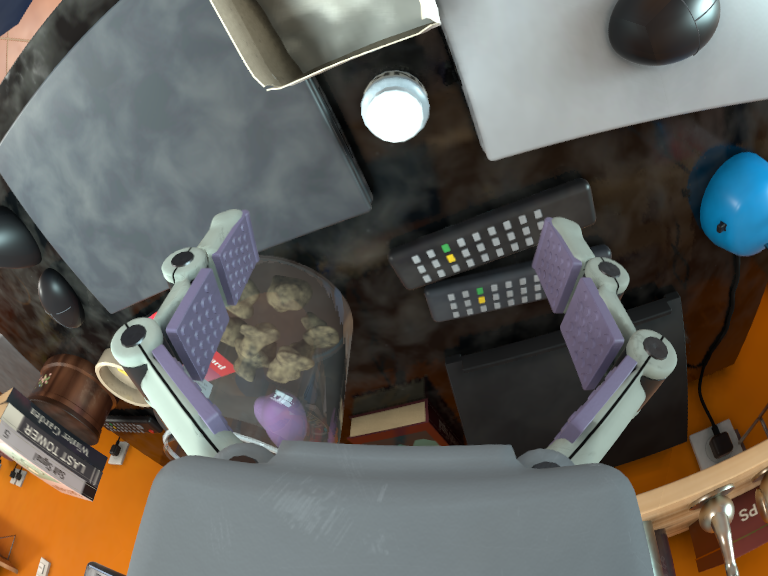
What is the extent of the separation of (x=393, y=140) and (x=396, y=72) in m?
0.052

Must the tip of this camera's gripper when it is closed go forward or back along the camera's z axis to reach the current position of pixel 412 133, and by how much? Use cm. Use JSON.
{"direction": "forward", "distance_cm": 9.3}

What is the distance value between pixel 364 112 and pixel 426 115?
4.1 cm

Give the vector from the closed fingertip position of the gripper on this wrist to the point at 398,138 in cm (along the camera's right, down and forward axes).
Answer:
(0.5, -7.6, 9.5)

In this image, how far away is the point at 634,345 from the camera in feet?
0.270

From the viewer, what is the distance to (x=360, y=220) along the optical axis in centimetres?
33.3

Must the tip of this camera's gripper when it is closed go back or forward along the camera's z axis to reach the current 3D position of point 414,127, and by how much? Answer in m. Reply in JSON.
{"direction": "forward", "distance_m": 0.090}

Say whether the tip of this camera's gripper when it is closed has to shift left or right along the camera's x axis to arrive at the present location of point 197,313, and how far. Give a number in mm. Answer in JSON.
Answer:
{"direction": "left", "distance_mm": 56}

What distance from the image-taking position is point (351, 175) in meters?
0.276

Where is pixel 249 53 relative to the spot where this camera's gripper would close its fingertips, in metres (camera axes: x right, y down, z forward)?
(-0.056, -0.070, -0.017)

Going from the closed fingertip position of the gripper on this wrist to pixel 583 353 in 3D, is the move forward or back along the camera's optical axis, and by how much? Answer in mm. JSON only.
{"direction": "back", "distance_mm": 38}

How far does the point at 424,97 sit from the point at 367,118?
0.134ft

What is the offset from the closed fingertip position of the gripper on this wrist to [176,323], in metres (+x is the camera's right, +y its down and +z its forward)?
(-0.058, 0.028, -0.050)

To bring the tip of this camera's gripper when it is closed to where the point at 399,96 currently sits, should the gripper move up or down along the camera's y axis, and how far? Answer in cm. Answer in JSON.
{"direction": "up", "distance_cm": 9.7}

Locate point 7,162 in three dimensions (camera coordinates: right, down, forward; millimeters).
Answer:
(-390, -130, 250)

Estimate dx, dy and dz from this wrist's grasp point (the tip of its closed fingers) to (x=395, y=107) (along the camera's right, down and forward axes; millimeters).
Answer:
(2, -92, 82)

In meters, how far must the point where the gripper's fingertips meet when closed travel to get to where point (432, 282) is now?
0.222

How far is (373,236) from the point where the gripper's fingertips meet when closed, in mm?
207

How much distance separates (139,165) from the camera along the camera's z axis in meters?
0.266

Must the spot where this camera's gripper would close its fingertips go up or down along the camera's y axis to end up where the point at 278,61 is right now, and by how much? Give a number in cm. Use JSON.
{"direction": "up", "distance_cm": 8.6}
